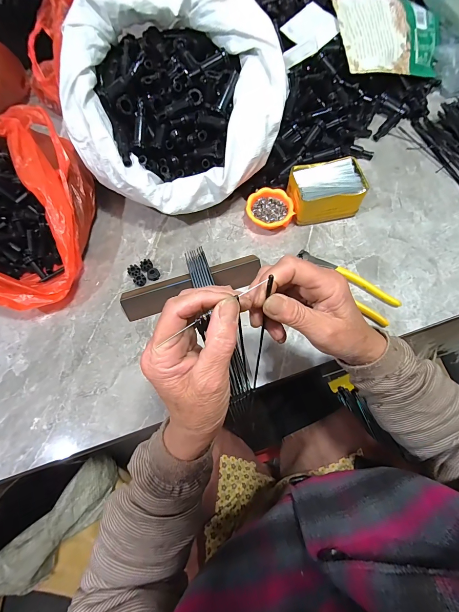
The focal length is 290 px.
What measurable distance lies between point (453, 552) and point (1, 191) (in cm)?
65.8

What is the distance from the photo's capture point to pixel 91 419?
1.287 feet

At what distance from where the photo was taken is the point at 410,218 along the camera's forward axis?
0.50 m

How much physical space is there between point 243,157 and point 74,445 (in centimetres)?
47.5

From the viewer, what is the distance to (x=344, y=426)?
20.68 inches

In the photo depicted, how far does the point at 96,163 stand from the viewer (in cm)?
42.6

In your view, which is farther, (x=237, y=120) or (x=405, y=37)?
(x=405, y=37)

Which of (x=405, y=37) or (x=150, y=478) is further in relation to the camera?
(x=405, y=37)

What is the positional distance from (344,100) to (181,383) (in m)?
0.58

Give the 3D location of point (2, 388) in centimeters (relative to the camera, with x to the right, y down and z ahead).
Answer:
(-32.3, 11.7, 41.4)

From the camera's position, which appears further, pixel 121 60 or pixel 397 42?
pixel 397 42

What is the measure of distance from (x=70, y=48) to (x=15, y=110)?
0.13m

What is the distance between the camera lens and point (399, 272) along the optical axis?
462mm

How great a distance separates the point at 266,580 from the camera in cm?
23.3

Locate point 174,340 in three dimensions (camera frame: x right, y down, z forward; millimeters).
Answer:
(-40, 25, 210)

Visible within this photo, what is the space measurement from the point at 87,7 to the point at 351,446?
0.80 m

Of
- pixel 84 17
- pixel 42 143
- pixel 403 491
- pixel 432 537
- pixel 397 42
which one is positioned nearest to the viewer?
pixel 432 537

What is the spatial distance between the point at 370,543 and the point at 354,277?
328 mm

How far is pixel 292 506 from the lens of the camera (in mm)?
287

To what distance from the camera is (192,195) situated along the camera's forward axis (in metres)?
0.45

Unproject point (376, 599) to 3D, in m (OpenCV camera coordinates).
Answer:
(0.091, 0.182, 0.180)

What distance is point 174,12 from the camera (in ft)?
1.47

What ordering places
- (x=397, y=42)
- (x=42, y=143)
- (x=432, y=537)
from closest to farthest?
(x=432, y=537) < (x=42, y=143) < (x=397, y=42)
